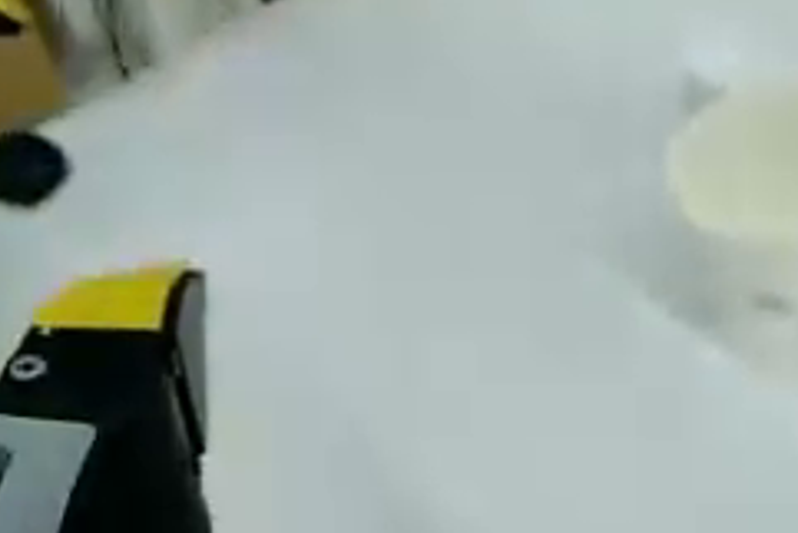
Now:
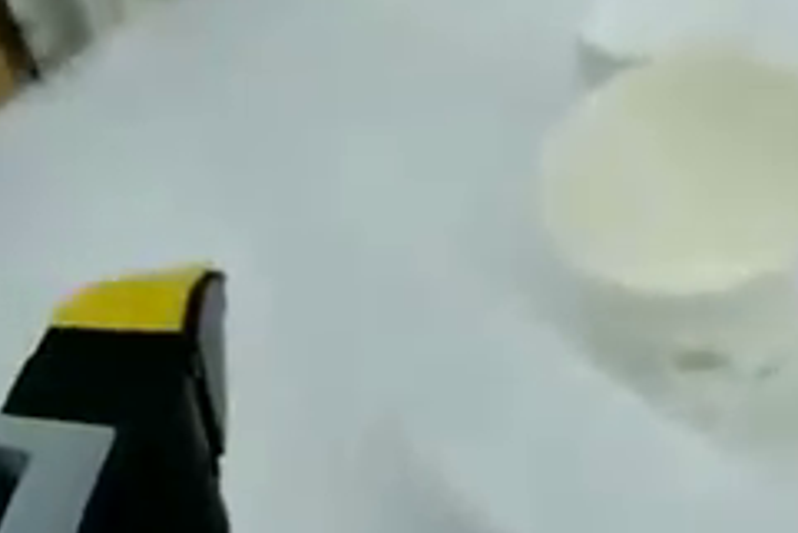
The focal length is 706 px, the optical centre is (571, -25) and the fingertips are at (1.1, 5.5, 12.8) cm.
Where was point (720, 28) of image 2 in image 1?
[775, 67]
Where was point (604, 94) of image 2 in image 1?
[701, 120]
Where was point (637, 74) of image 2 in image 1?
[721, 104]
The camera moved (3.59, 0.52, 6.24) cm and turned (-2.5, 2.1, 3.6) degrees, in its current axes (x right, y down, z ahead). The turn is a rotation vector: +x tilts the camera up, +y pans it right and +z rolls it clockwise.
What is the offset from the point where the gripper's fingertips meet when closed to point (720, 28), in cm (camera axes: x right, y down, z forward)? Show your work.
Match in image 1: (775, 67)
Lens distortion: too large to triangulate
Estimated depth ~ 19.3 cm
Right of the camera = (x - centre x) * depth / focal length = (720 - 571) * 19.3 / 706 = 4.1 cm
Down from the camera = (y - centre y) * depth / focal length = (28 - (-25)) * 19.3 / 706 = 1.4 cm
From the fingertips = (right, down, depth) - fingertips = (4.1, 1.4, 19.3) - (1.1, 5.5, 12.8) = (3.0, -4.1, 6.5) cm
Between the fingers? no
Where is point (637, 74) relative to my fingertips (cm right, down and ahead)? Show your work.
Match in image 1: (721, 104)
Lens distortion: too large to triangulate
Estimated depth ~ 18.1 cm
Right of the camera = (x - centre x) * depth / focal length = (637 - 571) * 18.1 / 706 = 1.7 cm
Down from the camera = (y - centre y) * depth / focal length = (74 - (-25)) * 18.1 / 706 = 2.5 cm
From the fingertips = (right, down, depth) - fingertips = (1.7, 2.5, 18.1) - (1.1, 5.5, 12.8) = (0.6, -3.0, 5.3) cm
Between the fingers? no
